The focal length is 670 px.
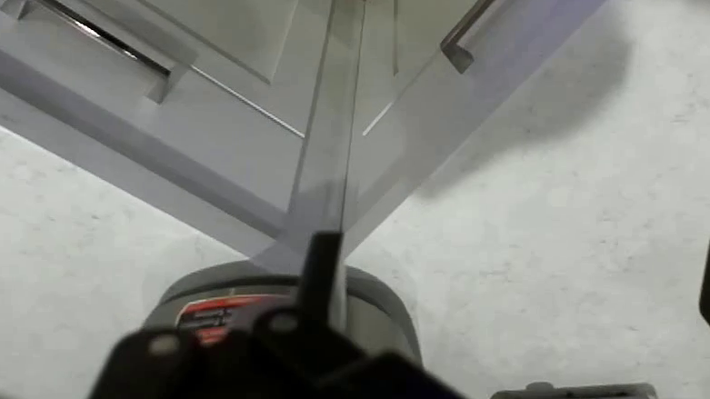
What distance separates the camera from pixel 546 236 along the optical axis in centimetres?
51.0

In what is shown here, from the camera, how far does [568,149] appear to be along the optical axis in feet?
1.514

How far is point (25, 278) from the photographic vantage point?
558mm

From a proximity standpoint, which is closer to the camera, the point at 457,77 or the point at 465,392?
the point at 457,77

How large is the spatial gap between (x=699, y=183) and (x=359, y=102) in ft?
1.550

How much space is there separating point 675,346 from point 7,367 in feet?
1.966

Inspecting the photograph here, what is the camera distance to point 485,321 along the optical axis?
1.862 ft

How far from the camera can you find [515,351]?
590mm

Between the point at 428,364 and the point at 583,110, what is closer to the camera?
the point at 583,110

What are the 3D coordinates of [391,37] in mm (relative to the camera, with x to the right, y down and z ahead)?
(49, -217, 888)

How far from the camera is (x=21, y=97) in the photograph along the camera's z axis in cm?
52.3

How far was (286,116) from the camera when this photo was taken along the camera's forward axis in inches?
29.95

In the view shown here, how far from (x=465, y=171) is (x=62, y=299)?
0.350 m

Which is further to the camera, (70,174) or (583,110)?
(70,174)

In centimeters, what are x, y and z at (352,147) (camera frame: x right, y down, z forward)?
(-0.2, -6.0, 77.3)

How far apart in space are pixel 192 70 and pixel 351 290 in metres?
0.324

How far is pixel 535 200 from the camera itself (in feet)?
1.603

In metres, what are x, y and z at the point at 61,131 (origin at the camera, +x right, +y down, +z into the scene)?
(-0.215, -0.050, 0.504)

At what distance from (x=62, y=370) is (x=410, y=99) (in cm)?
40.6

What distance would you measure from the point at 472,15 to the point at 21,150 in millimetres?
363

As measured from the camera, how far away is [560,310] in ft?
1.828

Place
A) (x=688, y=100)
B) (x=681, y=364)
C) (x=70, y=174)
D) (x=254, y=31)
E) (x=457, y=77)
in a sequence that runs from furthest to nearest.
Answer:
(x=254, y=31) → (x=681, y=364) → (x=457, y=77) → (x=70, y=174) → (x=688, y=100)

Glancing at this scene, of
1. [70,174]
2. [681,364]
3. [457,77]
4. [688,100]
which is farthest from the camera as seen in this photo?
[681,364]
